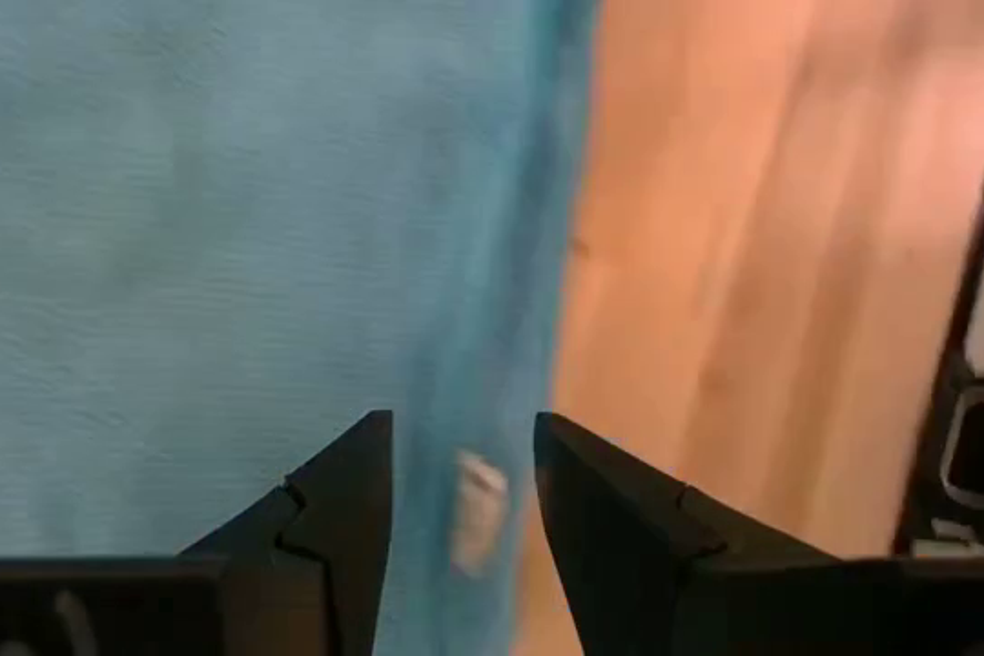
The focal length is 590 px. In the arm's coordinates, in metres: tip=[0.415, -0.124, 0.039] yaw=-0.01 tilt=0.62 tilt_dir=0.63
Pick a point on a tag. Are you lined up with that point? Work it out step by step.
Tag: at (478, 514)
Where the gripper would land if lowered vertically: (402, 420)
Offset right in the picture ~ 0.021 m
Offset up in the picture ~ -0.025 m
Picture right, in the arm's axes = (cos(yaw), sin(yaw)) = (cos(-0.01), sin(-0.01)) = (1.000, -0.010)
Picture up, in the arm's axes = (-sin(yaw), cos(yaw)) = (0.010, 1.000)
Move = offset right * picture right + offset up * picture up = 0.021 * (1.000, -0.010) + (-0.025) * (0.010, 1.000) = (0.021, -0.025) m
Target = tip + move = (0.415, -0.124) + (0.021, -0.025) = (0.436, -0.149) m
Length of the move = sqrt(0.021**2 + (-0.025)**2) = 0.033 m
Lined up (within 0.02 m)? 0.033 >= 0.02, so no
